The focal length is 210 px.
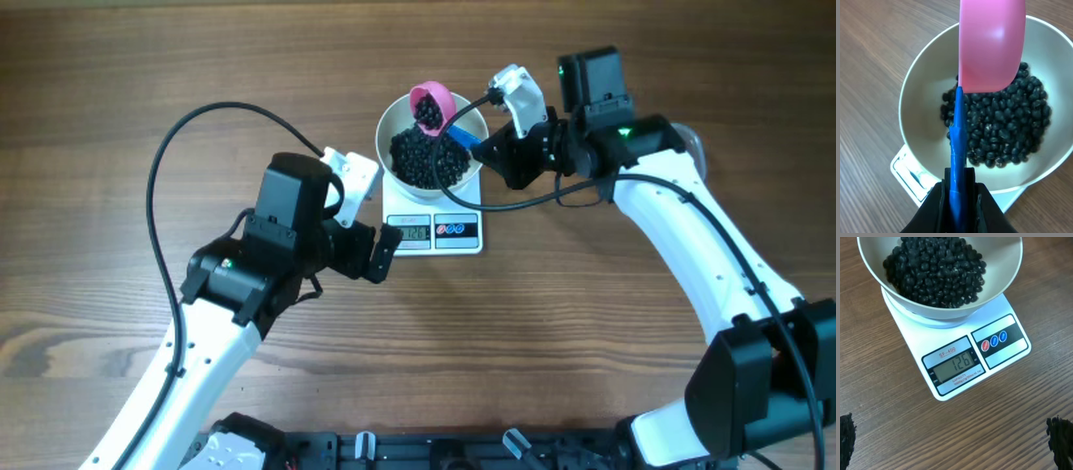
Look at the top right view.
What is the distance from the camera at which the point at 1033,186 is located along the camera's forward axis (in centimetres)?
23.9

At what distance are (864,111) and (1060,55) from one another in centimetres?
31.3

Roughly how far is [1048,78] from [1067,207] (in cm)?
14.0

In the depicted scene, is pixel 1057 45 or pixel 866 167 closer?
pixel 1057 45

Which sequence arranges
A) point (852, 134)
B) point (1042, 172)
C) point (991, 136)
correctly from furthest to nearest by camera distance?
point (852, 134) → point (991, 136) → point (1042, 172)

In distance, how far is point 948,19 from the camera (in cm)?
35.8

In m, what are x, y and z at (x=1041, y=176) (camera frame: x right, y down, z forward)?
(0.060, 0.042, 0.146)

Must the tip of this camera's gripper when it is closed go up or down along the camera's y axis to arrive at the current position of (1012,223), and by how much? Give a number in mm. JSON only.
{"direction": "down", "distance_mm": 87}

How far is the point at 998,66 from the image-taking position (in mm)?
118

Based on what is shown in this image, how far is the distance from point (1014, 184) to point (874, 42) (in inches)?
14.74

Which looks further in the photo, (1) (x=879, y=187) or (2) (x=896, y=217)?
(1) (x=879, y=187)

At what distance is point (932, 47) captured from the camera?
0.725 ft

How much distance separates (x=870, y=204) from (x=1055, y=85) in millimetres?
294

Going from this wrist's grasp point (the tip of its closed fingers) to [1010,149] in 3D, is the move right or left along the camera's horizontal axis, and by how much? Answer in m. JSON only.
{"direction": "right", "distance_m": 0.053}

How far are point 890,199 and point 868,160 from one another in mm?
73

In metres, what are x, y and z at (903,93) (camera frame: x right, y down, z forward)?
(-0.053, -0.024, 0.214)

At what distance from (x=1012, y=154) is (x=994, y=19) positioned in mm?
142

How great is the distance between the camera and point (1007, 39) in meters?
0.111

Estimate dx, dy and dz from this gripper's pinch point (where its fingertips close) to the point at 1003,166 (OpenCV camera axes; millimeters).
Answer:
(47, 17, 121)

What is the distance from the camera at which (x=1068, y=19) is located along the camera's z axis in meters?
0.282

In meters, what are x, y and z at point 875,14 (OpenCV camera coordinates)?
(-0.165, -0.209, 0.431)

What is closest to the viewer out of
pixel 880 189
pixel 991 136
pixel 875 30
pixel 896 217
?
pixel 991 136

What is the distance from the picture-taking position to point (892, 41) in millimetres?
390

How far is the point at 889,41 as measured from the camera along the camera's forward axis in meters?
0.393

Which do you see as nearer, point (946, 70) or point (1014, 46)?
point (1014, 46)

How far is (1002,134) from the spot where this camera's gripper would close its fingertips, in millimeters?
126

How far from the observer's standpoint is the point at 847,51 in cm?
42.7
